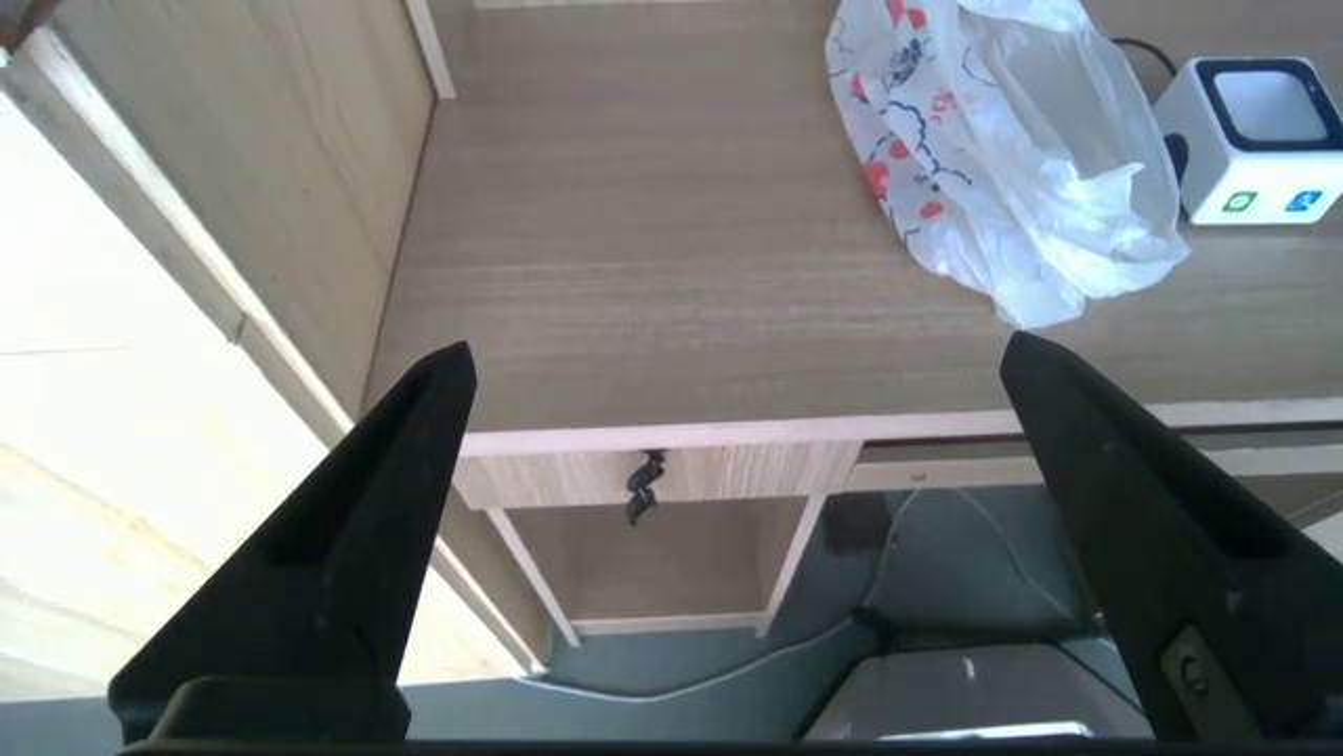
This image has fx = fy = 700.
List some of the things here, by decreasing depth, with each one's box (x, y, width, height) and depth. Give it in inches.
white electronic device: [1154, 59, 189, 166]; 18.1 in
white plastic bag: [827, 0, 363, 328]; 14.6 in

